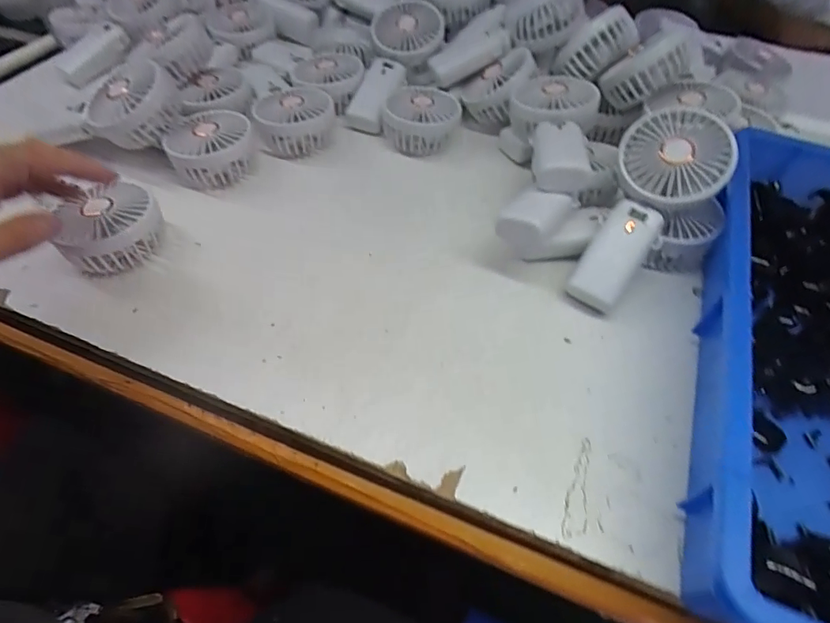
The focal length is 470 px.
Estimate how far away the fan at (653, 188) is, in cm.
39.9
